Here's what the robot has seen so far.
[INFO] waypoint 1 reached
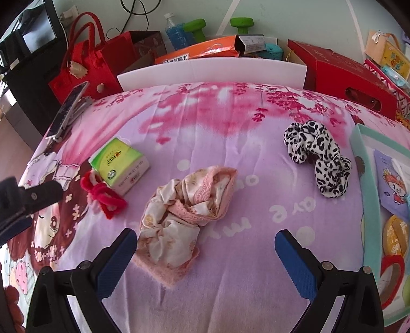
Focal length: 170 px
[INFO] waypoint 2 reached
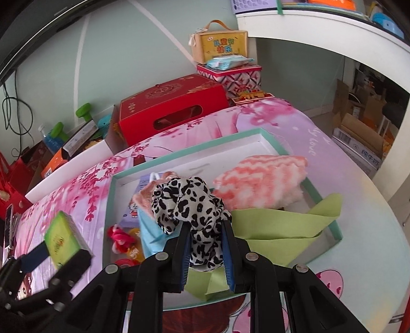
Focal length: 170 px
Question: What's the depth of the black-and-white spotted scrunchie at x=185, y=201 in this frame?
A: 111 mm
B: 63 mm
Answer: A: 111 mm

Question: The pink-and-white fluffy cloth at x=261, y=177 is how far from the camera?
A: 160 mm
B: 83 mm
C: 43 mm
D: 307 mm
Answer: A: 160 mm

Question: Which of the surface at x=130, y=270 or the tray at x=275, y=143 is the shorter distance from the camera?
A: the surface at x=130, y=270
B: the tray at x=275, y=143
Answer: A: the surface at x=130, y=270

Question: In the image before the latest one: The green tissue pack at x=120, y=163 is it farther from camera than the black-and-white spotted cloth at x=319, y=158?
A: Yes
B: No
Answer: A: Yes

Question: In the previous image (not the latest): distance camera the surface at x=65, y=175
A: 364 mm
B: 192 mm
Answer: B: 192 mm

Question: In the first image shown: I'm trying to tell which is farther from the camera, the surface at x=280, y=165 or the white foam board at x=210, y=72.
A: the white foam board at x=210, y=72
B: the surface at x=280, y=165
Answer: A: the white foam board at x=210, y=72

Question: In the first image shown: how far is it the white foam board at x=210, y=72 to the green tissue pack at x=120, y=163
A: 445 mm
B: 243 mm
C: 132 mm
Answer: B: 243 mm

